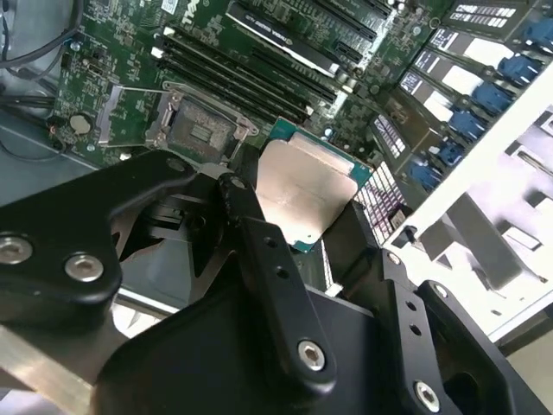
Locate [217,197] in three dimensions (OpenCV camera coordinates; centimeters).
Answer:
(-1.8, -0.3, 10.7)

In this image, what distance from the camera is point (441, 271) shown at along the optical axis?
0.466 metres

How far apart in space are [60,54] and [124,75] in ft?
0.217

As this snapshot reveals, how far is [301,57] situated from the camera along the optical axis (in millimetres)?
246

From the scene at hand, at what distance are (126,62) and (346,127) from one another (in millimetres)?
222

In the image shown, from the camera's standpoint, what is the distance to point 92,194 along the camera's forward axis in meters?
0.078

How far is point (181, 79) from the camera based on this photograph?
1.071 feet

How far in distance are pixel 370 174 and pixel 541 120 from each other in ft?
0.976

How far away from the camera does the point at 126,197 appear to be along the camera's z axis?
83 millimetres

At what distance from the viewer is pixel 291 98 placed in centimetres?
33.0

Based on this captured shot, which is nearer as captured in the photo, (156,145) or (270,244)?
(270,244)

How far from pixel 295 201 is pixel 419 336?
7.7 centimetres

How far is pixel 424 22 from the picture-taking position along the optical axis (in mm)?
293

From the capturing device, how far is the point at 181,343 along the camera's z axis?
0.061 metres

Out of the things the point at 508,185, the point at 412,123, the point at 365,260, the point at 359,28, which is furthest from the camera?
the point at 508,185

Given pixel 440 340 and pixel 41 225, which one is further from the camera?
pixel 440 340

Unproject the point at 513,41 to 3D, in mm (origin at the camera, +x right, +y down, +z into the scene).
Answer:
(143, -98, 202)

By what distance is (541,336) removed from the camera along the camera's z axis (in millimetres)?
1727

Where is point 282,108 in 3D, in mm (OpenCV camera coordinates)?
(8, -96, 336)

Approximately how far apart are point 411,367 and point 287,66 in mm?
295

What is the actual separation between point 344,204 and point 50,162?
1.093ft

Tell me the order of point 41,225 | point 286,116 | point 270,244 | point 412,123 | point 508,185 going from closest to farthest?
1. point 41,225
2. point 270,244
3. point 412,123
4. point 286,116
5. point 508,185
